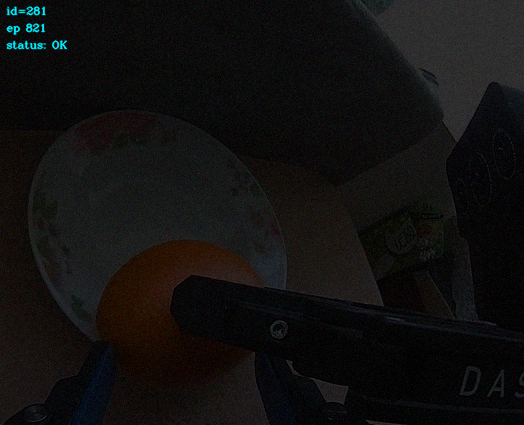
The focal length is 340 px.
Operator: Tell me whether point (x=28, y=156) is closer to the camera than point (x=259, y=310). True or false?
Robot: False.
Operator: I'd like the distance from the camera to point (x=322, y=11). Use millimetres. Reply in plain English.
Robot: From the viewpoint of this photo, point (x=322, y=11) is 180 millimeters away.
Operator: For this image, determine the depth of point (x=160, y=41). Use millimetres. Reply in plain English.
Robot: Point (x=160, y=41) sits 158 millimeters from the camera.
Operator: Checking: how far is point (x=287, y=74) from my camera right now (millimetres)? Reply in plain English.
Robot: Point (x=287, y=74) is at a depth of 225 millimeters.
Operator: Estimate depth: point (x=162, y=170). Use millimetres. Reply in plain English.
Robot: The range from the camera to point (x=162, y=170) is 232 millimeters.
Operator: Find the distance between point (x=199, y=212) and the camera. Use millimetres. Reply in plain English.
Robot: From the lens, point (x=199, y=212) is about 244 millimeters away.
